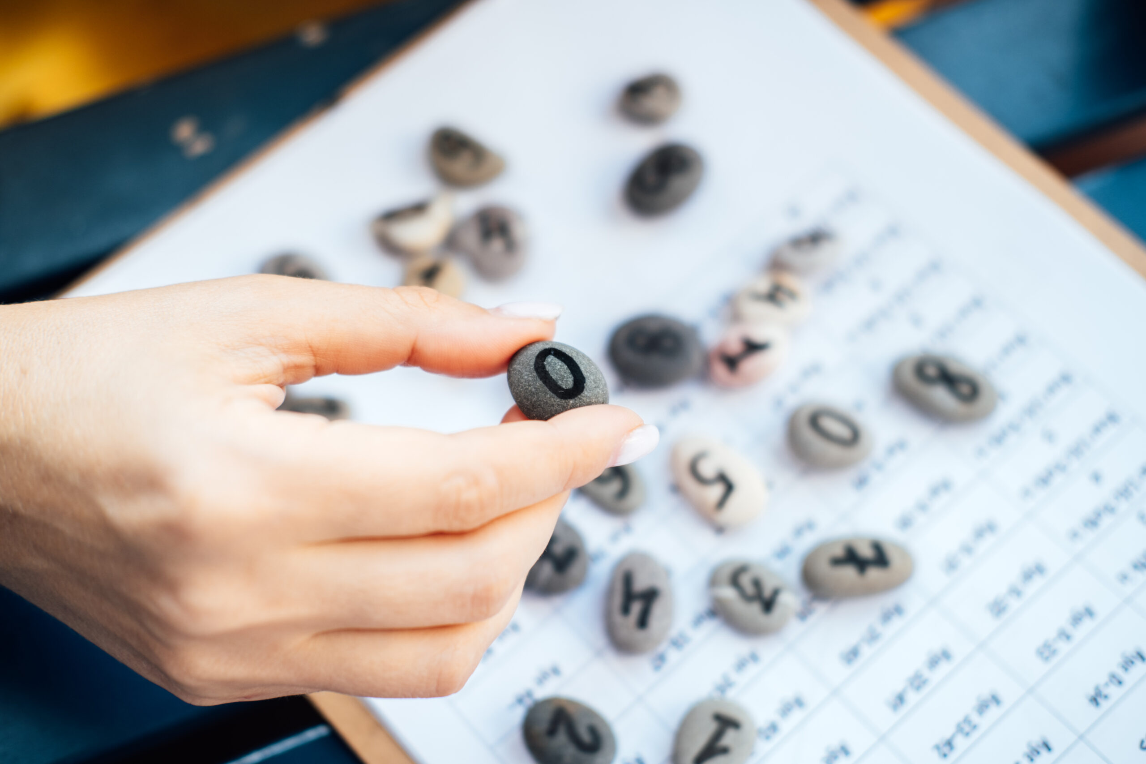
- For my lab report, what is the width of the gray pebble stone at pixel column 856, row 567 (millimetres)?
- about 12 millimetres
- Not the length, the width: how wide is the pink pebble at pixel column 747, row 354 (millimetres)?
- about 14 millimetres
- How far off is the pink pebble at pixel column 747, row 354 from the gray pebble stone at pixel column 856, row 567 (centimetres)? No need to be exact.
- about 5 centimetres
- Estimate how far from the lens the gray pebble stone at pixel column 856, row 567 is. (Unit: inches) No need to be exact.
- about 8 inches
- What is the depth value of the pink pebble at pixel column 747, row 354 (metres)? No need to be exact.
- about 0.21 metres
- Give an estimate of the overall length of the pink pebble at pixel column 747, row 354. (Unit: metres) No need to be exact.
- about 0.02 metres
